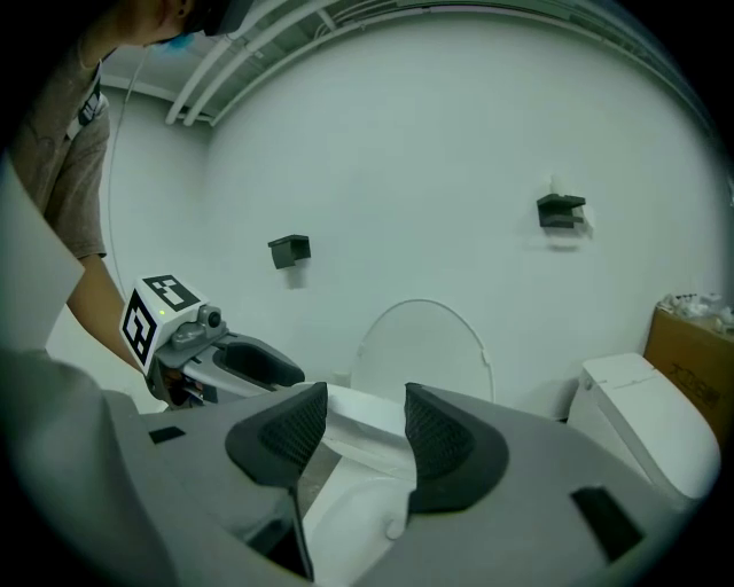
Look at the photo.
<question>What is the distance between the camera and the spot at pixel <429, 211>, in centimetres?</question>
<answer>Estimated at 58.5 cm.</answer>
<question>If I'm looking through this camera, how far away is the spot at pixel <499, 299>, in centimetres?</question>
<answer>55.5 cm, roughly.</answer>
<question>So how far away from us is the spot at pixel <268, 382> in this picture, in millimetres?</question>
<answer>Its depth is about 179 mm.</answer>
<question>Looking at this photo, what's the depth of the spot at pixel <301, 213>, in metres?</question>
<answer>The spot at pixel <301, 213> sits about 0.775 m away.</answer>
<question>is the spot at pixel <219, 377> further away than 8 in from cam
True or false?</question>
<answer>false</answer>
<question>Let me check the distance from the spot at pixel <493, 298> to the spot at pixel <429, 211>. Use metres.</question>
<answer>Roughly 0.404 m in a straight line.</answer>
